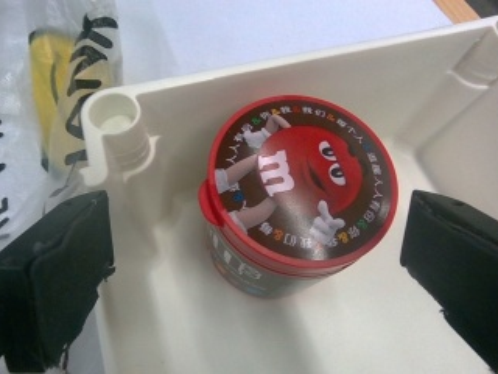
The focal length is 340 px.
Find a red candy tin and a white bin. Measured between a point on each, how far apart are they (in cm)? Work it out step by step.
Red candy tin: at (298, 190), depth ≈ 10.6 cm
White bin: at (450, 89), depth ≈ 17.1 cm
Difference across the image ≈ 10.5 cm
Depth difference = 17.1 − 10.6 = 6.5 cm
Total distance = √(difference across the image² + depth difference²) = √(10.5² + 6.5²) = 12.3 cm
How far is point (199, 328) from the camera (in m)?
0.16
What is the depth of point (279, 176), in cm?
10.8
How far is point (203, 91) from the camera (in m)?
0.12
